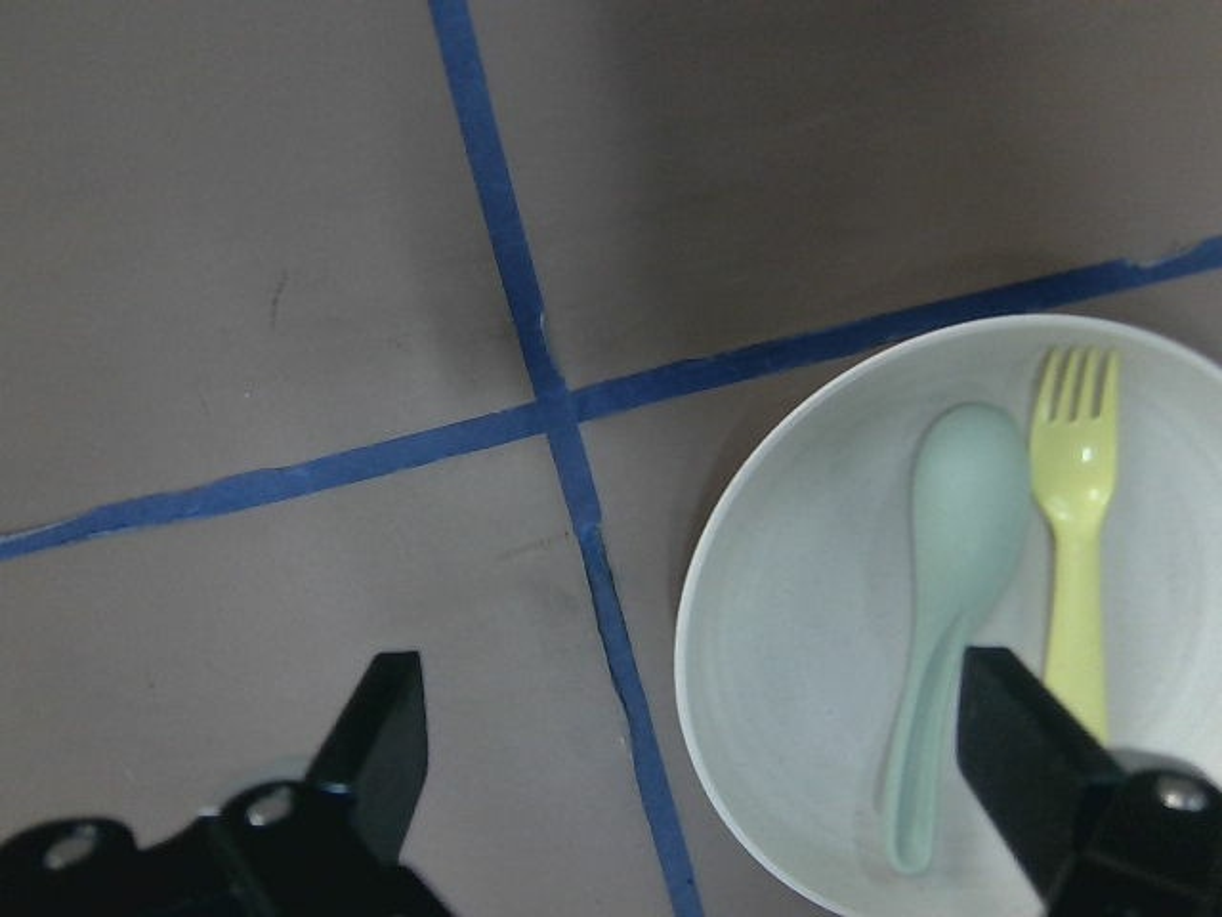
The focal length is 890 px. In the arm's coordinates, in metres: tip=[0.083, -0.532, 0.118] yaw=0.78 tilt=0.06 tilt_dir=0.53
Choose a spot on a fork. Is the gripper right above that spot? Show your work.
Fork: at (1075, 411)
Going straight down, the gripper lands at: (650, 498)
Offset right in the picture: about 0.124 m
Offset up in the picture: about 0.025 m
Picture right, in the arm's axes = (cos(yaw), sin(yaw)) = (cos(0.78), sin(0.78)) = (0.711, 0.703)
Picture up, in the arm's axes = (-sin(yaw), cos(yaw)) = (-0.703, 0.711)
Move = offset right * picture right + offset up * picture up = 0.124 * (0.711, 0.703) + 0.025 * (-0.703, 0.711) = (0.071, 0.105) m
New position = tip + move = (0.083, -0.532) + (0.071, 0.105) = (0.154, -0.427) m
Distance to move = sqrt(0.071^2 + 0.105^2) = 0.127 m
Lined up (within 0.02 m)? 0.127 >= 0.02, so no
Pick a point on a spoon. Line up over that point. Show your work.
Spoon: at (969, 472)
Going straight down, the gripper lands at: (650, 498)
Offset right in the picture: about 0.098 m
Offset up in the picture: about 0.005 m
Picture right, in the arm's axes = (cos(yaw), sin(yaw)) = (cos(0.78), sin(0.78)) = (0.711, 0.703)
Picture up, in the arm's axes = (-sin(yaw), cos(yaw)) = (-0.703, 0.711)
Move = offset right * picture right + offset up * picture up = 0.098 * (0.711, 0.703) + 0.005 * (-0.703, 0.711) = (0.066, 0.072) m
New position = tip + move = (0.083, -0.532) + (0.066, 0.072) = (0.149, -0.460) m
Distance to move = sqrt(0.066^2 + 0.072^2) = 0.098 m
Already lined up (within 0.02 m)? 0.098 >= 0.02, so no
